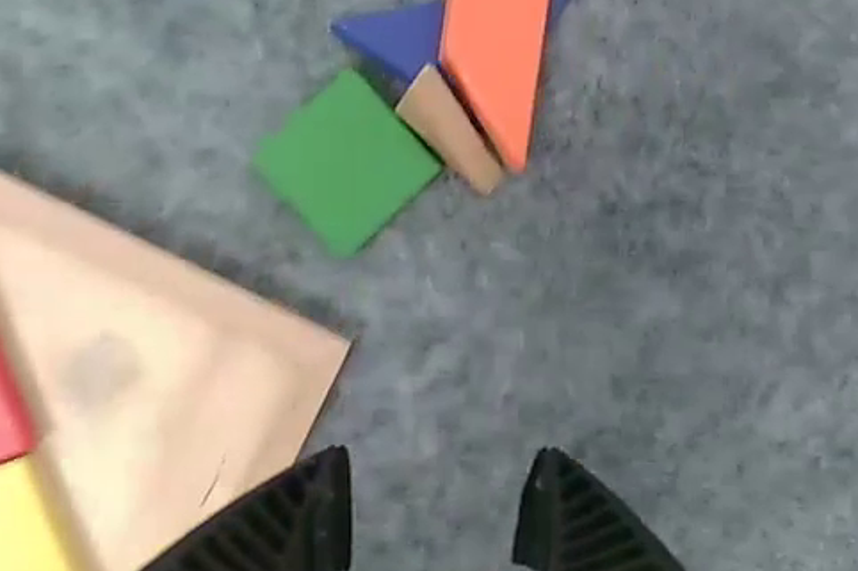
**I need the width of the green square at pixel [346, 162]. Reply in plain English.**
To grasp the green square at pixel [346, 162], the gripper must open about 3.6 cm.

